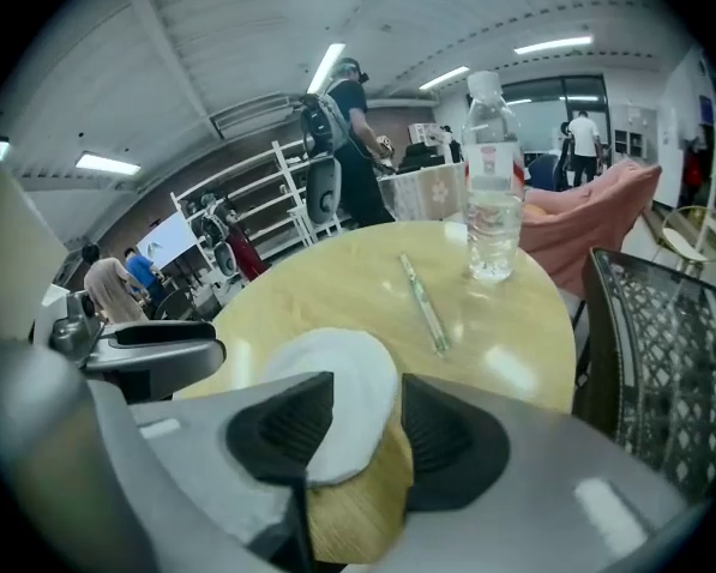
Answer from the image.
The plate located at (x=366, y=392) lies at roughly 13.6 cm from the camera.
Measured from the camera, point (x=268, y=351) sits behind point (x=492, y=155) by 10.4 cm.
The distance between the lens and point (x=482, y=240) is 17.8 cm.
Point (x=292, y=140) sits 340.1 cm from the camera.
